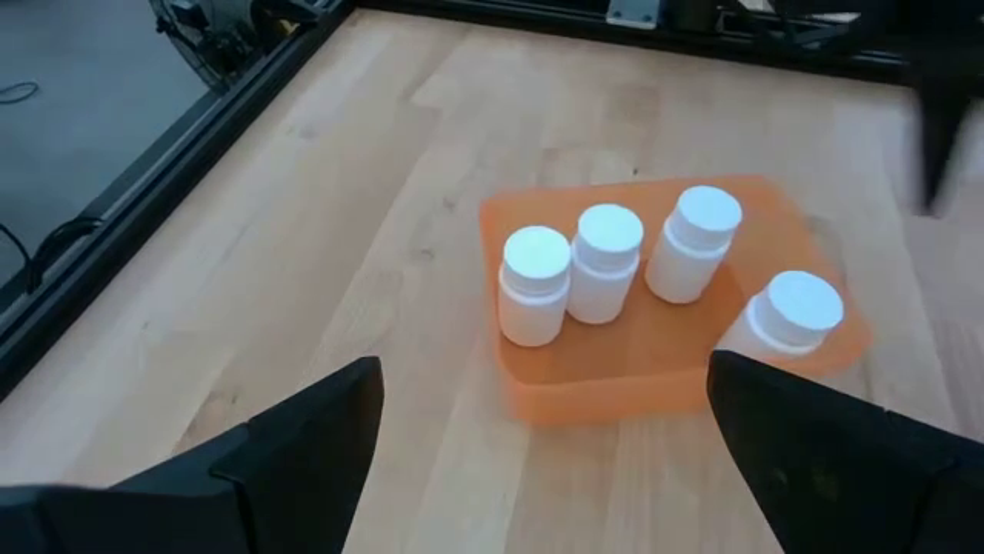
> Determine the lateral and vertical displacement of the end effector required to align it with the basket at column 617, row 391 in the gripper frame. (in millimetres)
You'd move 51 mm to the right and 84 mm down.
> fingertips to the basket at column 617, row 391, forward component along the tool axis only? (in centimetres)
Approximately 12.4 cm.
